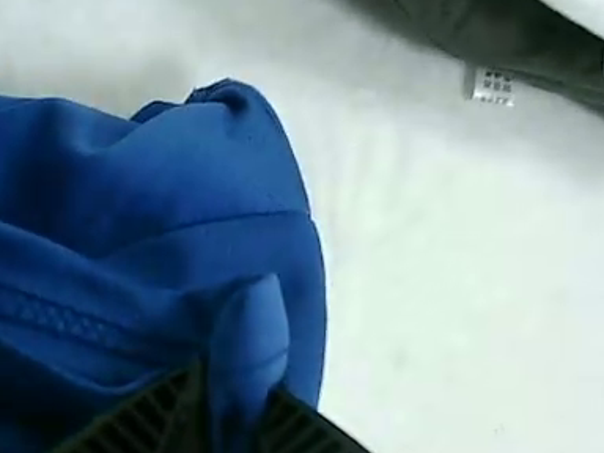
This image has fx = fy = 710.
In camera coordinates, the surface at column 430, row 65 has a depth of 8.7 inches.
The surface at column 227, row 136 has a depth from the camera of 6.4 inches.
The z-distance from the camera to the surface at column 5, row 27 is 7.3 inches.
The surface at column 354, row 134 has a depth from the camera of 8.3 inches.
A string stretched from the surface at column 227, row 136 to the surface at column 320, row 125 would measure 2.0 inches.
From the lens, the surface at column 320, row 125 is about 8.2 inches away.
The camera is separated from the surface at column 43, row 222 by 6.0 inches.
